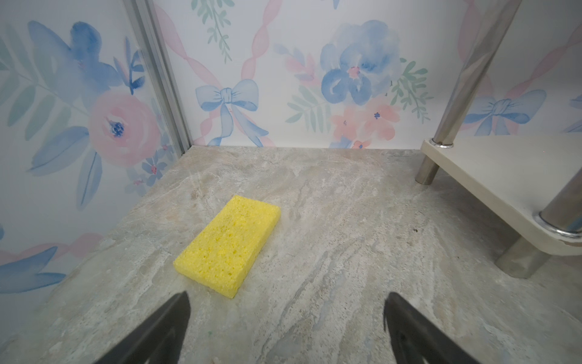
If sunlight bounced off a mirror at the sponge @ (217,259) and landed on the metal post @ (498,18), which way in the frame would the reflected light travel, right or left? right
Someone behind the camera has a finger on the metal post @ (498,18). Should I tell them to slide it left or right to reach the sponge @ (217,259)? left
